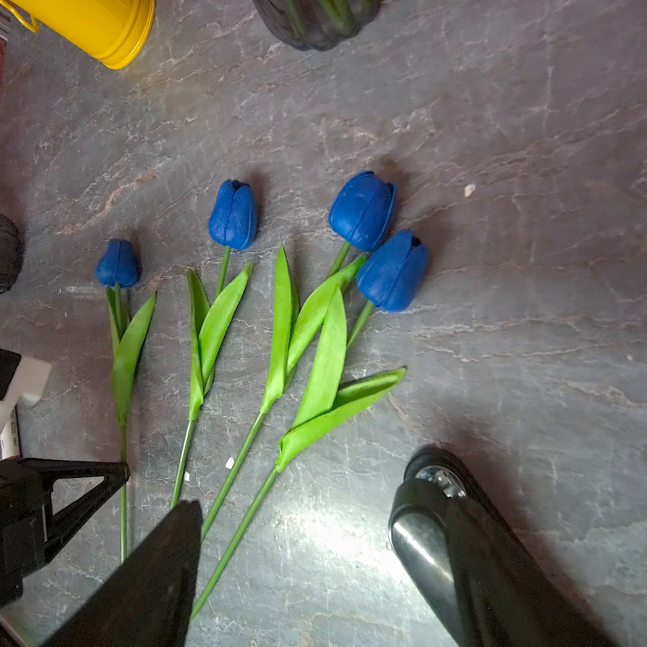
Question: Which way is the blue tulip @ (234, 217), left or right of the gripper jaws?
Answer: The blue tulip @ (234, 217)? left.

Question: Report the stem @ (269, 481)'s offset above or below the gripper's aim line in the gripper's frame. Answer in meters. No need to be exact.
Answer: It's 0.12 meters down in the gripper's frame.

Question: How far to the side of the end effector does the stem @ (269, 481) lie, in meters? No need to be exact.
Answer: Something like 0.04 meters left.

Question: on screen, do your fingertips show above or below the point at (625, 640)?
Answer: The fingertips appear above the point at (625, 640) in the photo.

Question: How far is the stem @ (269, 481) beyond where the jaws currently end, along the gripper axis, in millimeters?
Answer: 114 millimeters in the pointing direction.

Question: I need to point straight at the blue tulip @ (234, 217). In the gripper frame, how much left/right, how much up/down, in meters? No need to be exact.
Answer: Shift 0.06 meters left and 0.03 meters up.

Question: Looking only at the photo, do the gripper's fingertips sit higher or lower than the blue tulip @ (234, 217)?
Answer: In the photo, the gripper's fingertips appear lower than the blue tulip @ (234, 217).

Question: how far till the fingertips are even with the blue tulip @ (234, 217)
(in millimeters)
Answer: About 195 millimeters.

